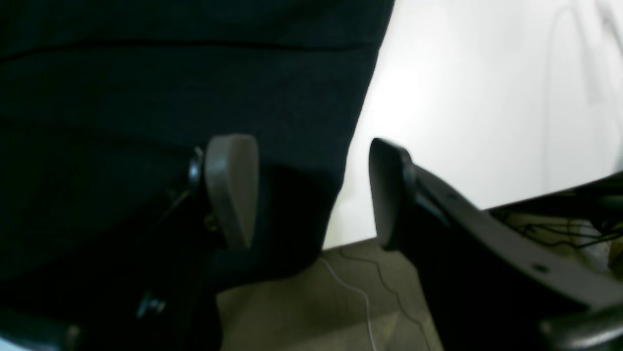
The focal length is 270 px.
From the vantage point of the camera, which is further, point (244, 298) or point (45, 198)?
point (244, 298)

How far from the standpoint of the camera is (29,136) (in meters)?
0.140

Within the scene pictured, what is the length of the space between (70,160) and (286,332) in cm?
91.0

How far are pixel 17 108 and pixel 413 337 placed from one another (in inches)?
46.93

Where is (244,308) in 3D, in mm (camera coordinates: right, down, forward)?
(-218, 426, 854)

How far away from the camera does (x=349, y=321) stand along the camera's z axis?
0.935m

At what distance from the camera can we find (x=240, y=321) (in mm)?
849

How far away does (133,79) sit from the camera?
151 mm

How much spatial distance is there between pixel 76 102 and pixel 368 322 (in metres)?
1.039

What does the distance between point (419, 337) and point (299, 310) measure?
483 millimetres

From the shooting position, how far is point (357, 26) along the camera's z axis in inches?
6.67

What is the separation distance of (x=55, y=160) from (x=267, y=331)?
35.06 inches

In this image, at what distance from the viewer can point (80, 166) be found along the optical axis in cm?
14.2

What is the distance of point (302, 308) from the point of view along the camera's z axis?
0.898m

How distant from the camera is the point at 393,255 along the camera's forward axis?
98.7 centimetres

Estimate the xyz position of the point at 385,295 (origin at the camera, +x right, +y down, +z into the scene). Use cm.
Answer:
(26.6, 43.5, 97.2)

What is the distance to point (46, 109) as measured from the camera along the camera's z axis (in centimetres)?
14.2

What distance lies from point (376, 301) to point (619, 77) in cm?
92.0

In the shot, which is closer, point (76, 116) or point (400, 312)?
point (76, 116)

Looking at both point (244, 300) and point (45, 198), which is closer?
point (45, 198)

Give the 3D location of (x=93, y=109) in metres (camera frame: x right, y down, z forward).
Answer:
(-0.120, -0.036, 0.146)
